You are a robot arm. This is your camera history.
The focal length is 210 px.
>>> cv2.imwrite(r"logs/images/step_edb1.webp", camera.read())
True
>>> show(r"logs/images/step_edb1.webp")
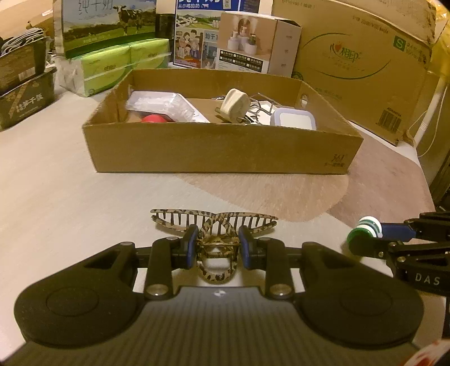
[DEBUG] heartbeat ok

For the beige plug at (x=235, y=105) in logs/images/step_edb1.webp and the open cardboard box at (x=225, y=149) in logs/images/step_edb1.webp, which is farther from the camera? The beige plug
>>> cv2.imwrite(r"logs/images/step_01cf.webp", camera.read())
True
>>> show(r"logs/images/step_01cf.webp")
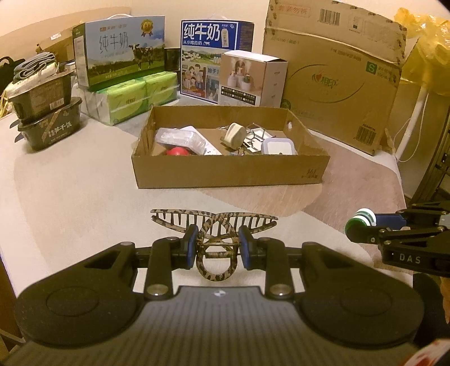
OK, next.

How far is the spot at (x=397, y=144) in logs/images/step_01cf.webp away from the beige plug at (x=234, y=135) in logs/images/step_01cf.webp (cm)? 94.0 cm
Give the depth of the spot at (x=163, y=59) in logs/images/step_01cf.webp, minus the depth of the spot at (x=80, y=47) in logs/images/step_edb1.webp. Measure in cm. 26.0 cm
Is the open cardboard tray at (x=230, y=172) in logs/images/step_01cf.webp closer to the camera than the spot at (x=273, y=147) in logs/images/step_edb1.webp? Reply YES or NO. NO
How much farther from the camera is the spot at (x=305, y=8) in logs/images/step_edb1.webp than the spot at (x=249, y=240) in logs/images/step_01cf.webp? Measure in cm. 21.4 cm
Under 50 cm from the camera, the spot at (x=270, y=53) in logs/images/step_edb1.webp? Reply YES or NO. YES
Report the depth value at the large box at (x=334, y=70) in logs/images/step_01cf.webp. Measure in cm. 42.9 cm
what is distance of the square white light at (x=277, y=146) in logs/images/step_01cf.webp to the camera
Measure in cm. 36.7 cm
